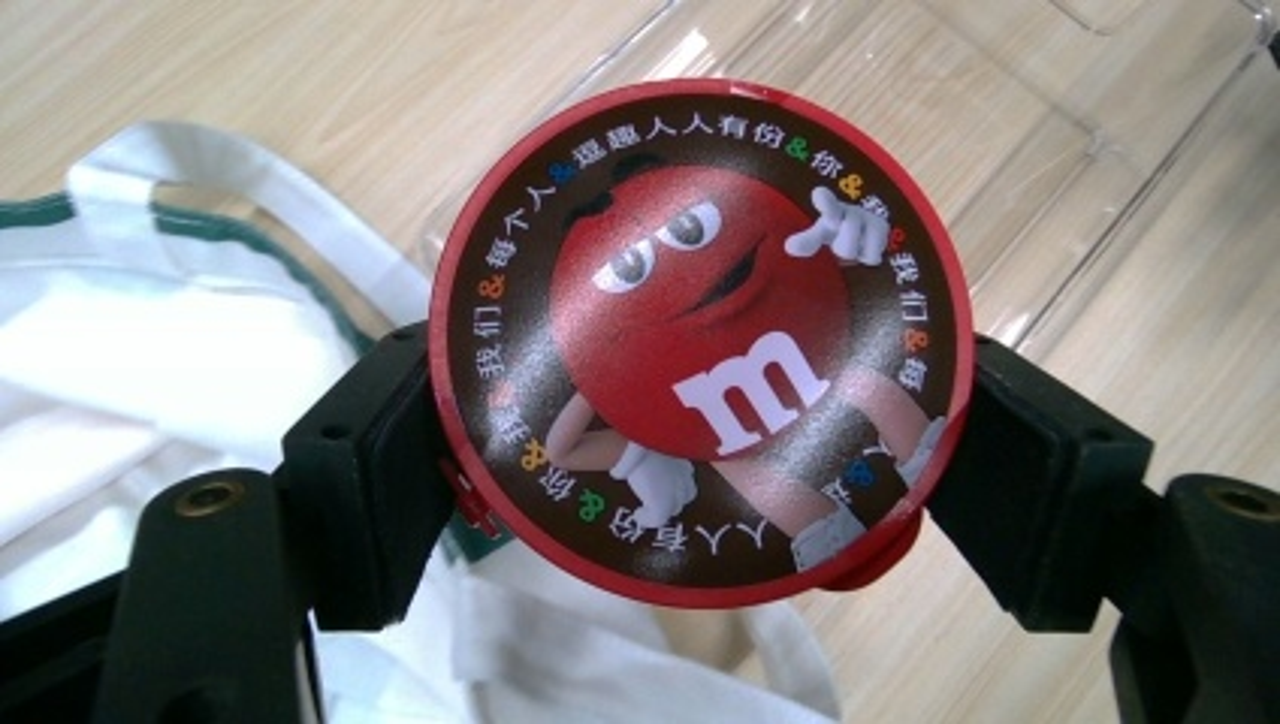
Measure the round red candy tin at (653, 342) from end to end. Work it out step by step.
Physical span ≈ 6.9 cm
Edge pixels: (430, 342), (970, 342)
Apparent span = 970 - 430 = 540 px
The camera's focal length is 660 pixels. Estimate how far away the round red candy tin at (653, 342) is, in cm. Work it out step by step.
Depth = focal length · physical span / apparent span = 660 · 6.9 / 540 = 8.4 cm
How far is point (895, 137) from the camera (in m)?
0.294
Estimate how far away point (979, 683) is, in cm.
25.1
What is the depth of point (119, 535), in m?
0.245
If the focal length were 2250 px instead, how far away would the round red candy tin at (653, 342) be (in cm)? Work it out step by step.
Depth = focal length · physical span / apparent span = 2250 · 6.9 / 540 = 28.8 cm
